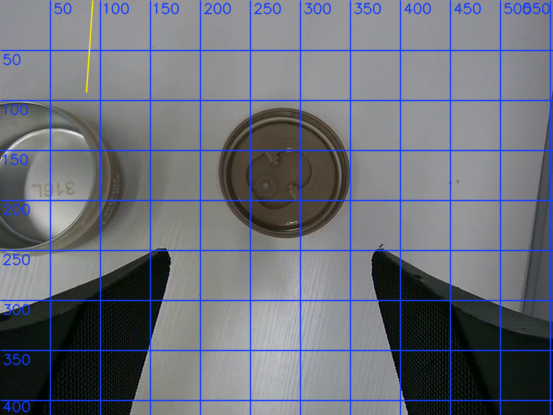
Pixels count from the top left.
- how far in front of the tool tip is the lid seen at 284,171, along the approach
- 143 mm
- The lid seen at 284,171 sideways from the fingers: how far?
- Right 11 mm
